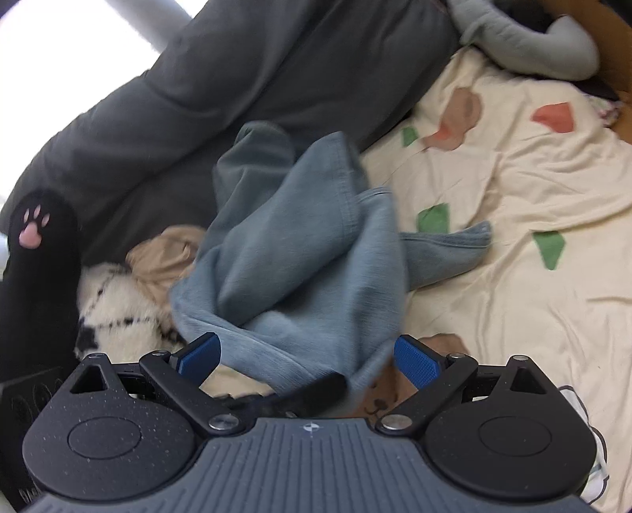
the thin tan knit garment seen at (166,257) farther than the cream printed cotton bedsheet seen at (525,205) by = 5.3 inches
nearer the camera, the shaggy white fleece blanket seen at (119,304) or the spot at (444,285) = the spot at (444,285)
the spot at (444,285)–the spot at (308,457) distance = 12.1 inches
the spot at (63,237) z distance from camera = 13.7 inches
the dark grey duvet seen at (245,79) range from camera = 15.1 inches
